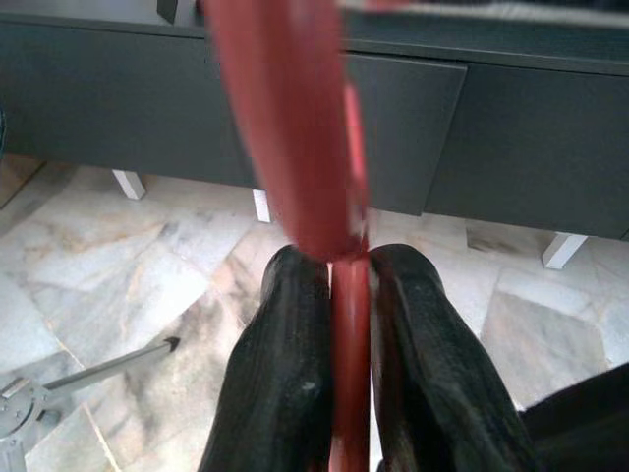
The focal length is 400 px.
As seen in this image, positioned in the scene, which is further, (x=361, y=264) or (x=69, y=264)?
(x=69, y=264)

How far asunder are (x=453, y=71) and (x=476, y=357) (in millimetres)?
571

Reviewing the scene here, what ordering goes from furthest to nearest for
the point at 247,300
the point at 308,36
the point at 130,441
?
1. the point at 247,300
2. the point at 130,441
3. the point at 308,36

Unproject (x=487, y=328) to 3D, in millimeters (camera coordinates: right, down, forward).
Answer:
(369, 207, 848)

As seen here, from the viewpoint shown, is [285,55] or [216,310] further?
[216,310]

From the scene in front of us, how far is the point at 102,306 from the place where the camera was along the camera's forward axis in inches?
35.73

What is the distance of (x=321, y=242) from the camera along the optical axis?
83 mm

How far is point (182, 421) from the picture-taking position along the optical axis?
29.70 inches

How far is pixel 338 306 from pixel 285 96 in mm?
42

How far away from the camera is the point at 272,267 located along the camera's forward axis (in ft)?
0.301

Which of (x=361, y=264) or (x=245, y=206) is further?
(x=245, y=206)

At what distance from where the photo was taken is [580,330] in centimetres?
83.8

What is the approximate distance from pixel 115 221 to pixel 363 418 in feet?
3.673

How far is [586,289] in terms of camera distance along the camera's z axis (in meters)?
0.894

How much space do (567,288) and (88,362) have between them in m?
1.064

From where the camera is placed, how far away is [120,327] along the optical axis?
2.865ft

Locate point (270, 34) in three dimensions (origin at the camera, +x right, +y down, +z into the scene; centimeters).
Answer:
(-0.8, -3.4, 6.7)

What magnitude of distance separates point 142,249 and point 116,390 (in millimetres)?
346

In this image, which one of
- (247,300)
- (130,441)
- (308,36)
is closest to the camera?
(308,36)

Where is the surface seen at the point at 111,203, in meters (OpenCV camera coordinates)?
(-0.568, -0.082, 1.097)

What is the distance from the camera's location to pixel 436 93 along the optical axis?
1.909 ft

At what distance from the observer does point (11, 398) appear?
0.485 metres

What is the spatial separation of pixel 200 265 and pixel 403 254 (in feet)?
3.047
